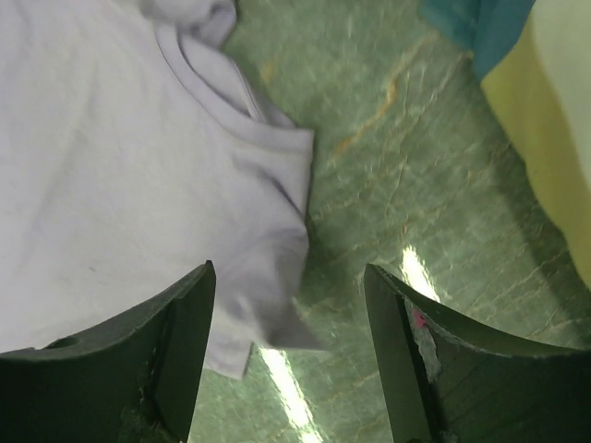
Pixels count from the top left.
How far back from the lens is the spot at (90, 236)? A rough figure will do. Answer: 36 cm
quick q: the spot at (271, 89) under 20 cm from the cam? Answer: no
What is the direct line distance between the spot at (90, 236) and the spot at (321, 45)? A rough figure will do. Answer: 29 cm
